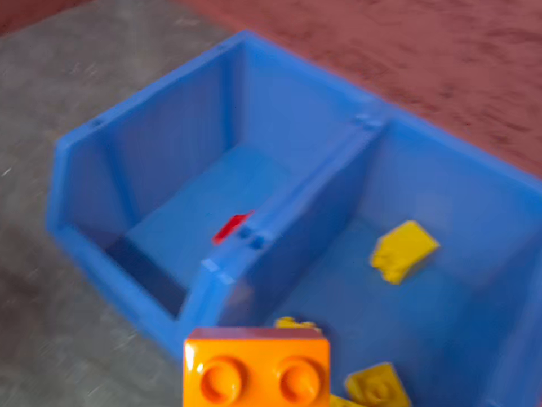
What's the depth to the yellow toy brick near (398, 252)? approximately 32.6 centimetres
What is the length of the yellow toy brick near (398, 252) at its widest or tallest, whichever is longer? approximately 5.1 centimetres
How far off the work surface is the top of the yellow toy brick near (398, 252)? approximately 3.7 centimetres
